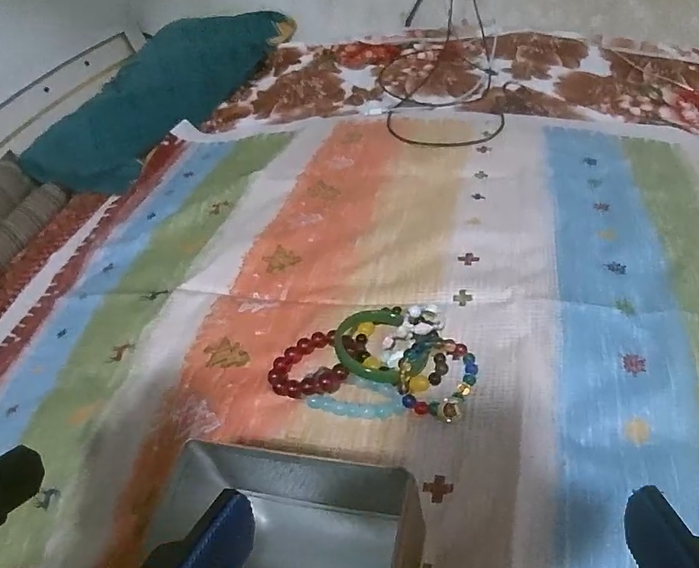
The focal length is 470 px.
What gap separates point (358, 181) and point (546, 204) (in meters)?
0.231

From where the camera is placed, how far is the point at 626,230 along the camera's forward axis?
43.1 cm

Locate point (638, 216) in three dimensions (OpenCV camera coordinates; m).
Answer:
(0.312, -0.087, 0.447)

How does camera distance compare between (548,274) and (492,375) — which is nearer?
(492,375)

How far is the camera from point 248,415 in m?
0.345

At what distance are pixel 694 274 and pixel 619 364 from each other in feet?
0.518

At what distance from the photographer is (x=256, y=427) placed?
0.336 m

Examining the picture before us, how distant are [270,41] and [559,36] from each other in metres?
0.656

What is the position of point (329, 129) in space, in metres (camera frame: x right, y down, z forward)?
(-0.039, -0.247, 0.728)

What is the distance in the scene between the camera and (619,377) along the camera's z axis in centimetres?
30.1

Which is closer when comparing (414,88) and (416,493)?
(416,493)

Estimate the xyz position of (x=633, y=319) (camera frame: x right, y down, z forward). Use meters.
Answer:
(0.233, 0.023, 0.338)

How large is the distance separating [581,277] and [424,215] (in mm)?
184

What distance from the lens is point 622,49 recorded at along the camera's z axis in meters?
0.765

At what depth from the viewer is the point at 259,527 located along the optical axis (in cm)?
27.2

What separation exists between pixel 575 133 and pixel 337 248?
412mm

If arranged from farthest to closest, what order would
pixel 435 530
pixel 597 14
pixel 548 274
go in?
pixel 597 14 → pixel 548 274 → pixel 435 530

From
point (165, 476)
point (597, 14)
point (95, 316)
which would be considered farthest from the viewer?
point (597, 14)

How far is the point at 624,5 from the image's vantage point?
2.437 feet

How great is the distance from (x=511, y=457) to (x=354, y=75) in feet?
2.672

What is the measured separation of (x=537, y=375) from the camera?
319 mm

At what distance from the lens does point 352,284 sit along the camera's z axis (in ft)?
1.447

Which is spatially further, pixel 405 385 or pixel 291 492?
pixel 405 385
